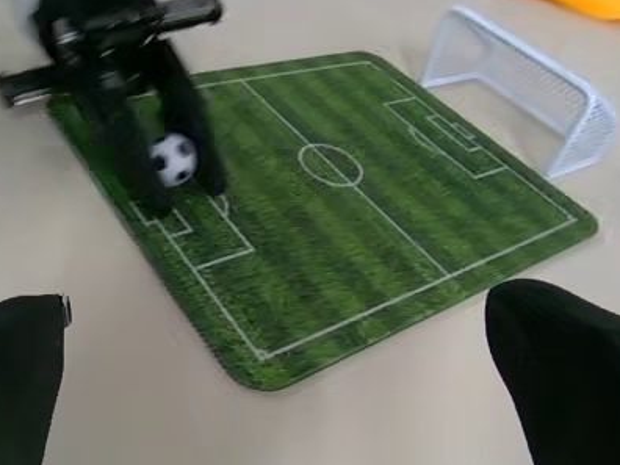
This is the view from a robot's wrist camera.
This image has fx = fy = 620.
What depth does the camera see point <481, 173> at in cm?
35.5 cm
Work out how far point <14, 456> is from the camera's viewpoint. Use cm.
7.6 cm
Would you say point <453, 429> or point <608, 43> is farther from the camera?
point <608, 43>
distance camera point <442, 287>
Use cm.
27.3 cm
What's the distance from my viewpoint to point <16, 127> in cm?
28.6 cm
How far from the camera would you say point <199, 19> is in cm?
28.0 cm
